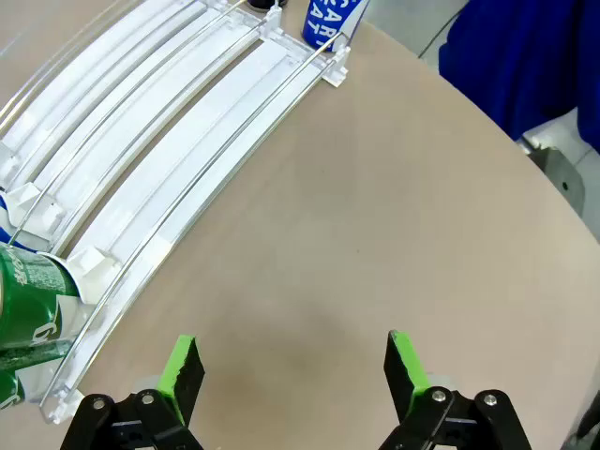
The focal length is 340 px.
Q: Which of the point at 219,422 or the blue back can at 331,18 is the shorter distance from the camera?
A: Should be the point at 219,422.
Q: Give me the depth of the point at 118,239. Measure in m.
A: Roughly 0.230 metres from the viewpoint.
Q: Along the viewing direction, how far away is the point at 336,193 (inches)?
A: 10.8 inches from the camera.
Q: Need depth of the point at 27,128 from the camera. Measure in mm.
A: Close to 231 millimetres.
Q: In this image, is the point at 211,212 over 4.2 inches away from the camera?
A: yes
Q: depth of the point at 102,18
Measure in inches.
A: Its depth is about 10.7 inches.
